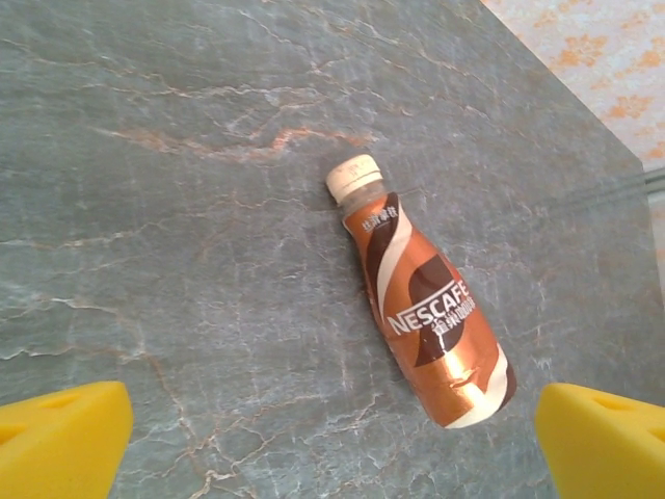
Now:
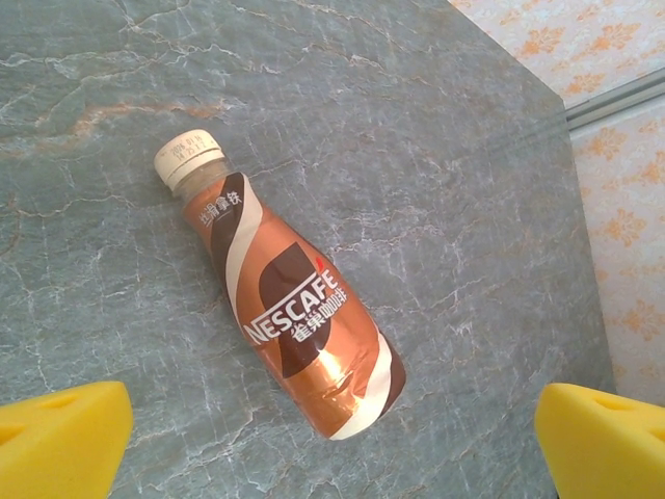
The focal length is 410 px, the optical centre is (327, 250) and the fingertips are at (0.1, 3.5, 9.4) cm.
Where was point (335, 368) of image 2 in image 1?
[463, 362]
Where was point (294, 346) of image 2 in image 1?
[433, 338]
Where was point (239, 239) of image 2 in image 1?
[394, 245]
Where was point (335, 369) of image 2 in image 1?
[463, 363]
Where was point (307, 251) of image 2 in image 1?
[446, 262]
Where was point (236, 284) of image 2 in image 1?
[387, 281]
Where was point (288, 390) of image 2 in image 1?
[413, 379]
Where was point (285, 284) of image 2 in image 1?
[430, 286]
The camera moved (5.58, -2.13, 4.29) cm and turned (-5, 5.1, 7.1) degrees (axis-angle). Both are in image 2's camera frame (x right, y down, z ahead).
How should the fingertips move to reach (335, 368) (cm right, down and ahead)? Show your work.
Same point in image 1: (463, 362)
Lens distortion: small
Without the rotation = (463, 362) rotated by (5, -5.1, -7.1) degrees = (432, 307)
Shift in x = 432 - 335 = 97 px
Pixels from centre = 432 - 327 = 105 px
Depth = (focal length * move right - pixels from centre * move ahead) / shift = (410 * 5.58 - 105 * 4.29) / 97 = (2287.8 - 450.45) / 97 = 1837.35 / 97 = 18.9 cm
Right of the camera = (x - centre x) * depth / focal length = (335 - 327) * 18.9 / 410 = 0.4 cm
Down from the camera = (y - centre y) * depth / focal length = (368 - 250) * 18.9 / 410 = 5.4 cm
From the fingertips = (right, down, depth) - fingertips = (0.4, 5.4, 18.9) - (0.1, 3.5, 9.4) = (0.3, 1.9, 9.5) cm
Between the fingers? no
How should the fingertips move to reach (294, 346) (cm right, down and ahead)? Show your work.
Same point in image 1: (433, 338)
Lens distortion: small
Without the rotation = (433, 338) rotated by (5, -5.1, -7.1) degrees = (401, 289)
Shift in x = 401 - 294 = 107 px
Pixels from centre = 401 - 327 = 74 px
Depth = (focal length * move right - pixels from centre * move ahead) / shift = (410 * 5.58 - 74 * 4.29) / 107 = (2287.8 - 317.46) / 107 = 1970.34 / 107 = 18.4 cm
Right of the camera = (x - centre x) * depth / focal length = (294 - 327) * 18.4 / 410 = -1.5 cm
Down from the camera = (y - centre y) * depth / focal length = (346 - 250) * 18.4 / 410 = 4.3 cm
From the fingertips = (right, down, depth) - fingertips = (-1.5, 4.3, 18.4) - (0.1, 3.5, 9.4) = (-1.6, 0.8, 9.0) cm
Between the fingers? no
